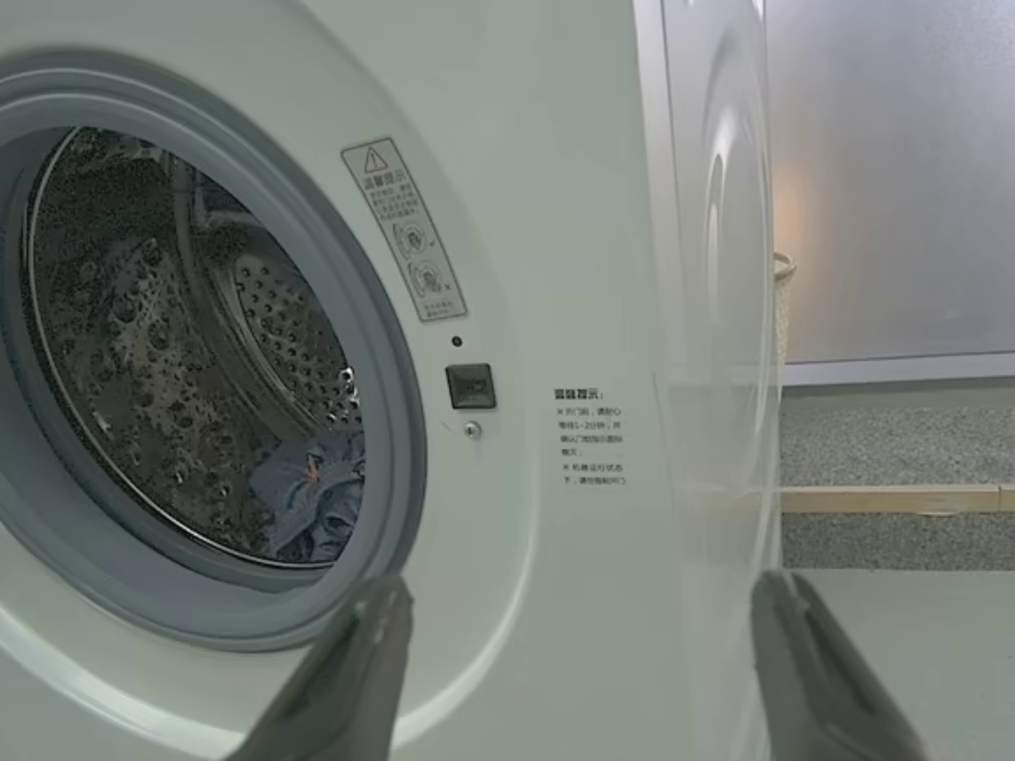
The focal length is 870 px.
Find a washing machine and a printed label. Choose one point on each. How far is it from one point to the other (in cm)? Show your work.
Washing machine: at (275, 395), depth ≈ 88.5 cm
Printed label: at (377, 166), depth ≈ 38.8 cm
Gap in the image plane ≈ 22.6 cm
Depth gap = 88.5 − 38.8 = 49.7 cm
Straight-line distance = √(gap in the image plane² + depth gap²) = √(22.6² + 49.7²) = 54.6 cm
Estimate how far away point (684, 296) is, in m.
0.412
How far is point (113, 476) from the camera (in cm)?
62.2
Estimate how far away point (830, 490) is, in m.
1.083
